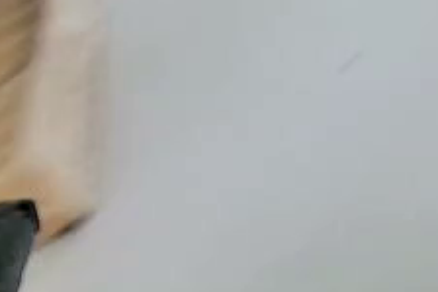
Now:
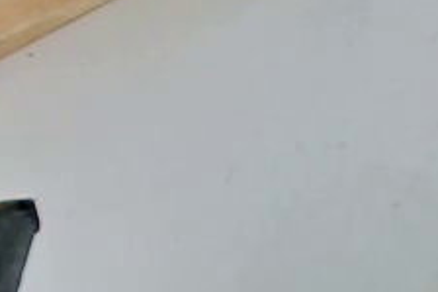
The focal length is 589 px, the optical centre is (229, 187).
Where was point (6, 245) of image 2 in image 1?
on the gripper
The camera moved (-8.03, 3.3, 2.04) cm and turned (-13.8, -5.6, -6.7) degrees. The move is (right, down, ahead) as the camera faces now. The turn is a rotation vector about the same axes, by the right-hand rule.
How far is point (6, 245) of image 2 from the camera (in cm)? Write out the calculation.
In image 1: it moves with the camera, so can't triangulate
Depth ≈ 9.1 cm
